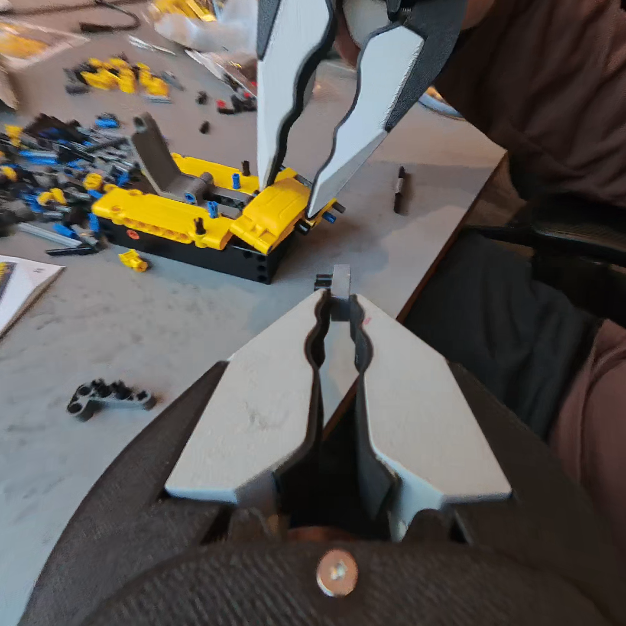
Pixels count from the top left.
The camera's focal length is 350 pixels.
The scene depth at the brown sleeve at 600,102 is 25 cm.
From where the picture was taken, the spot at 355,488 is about 16 cm away.
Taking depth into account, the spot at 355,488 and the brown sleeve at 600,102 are 32 cm apart.
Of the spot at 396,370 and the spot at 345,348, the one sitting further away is the spot at 345,348.
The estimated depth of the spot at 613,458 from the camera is 18 cm.
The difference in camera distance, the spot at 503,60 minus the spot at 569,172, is -4 cm.
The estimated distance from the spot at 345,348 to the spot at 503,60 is 23 cm.
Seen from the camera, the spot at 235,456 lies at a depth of 7 cm.
